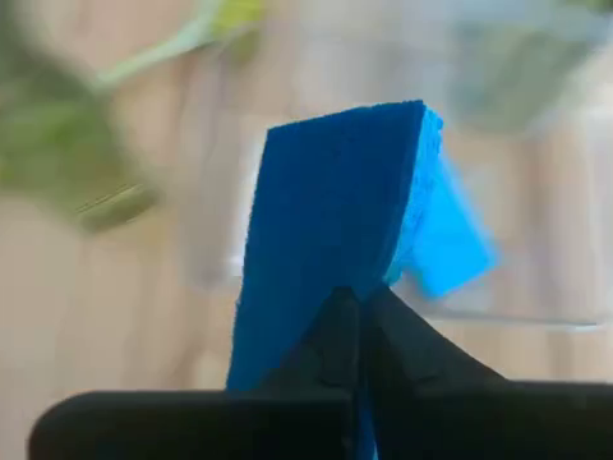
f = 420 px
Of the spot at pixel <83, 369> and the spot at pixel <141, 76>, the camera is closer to the spot at pixel <83, 369>.
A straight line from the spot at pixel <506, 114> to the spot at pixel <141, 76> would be 314 millimeters long.
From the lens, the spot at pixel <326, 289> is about 111 millimeters away.
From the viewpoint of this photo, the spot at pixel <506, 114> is 364 millimeters away.
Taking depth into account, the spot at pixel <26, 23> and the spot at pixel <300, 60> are 222 millimeters apart.
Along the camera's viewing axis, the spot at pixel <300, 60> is 356 millimeters out.
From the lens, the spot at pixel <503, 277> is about 321 millimeters away.
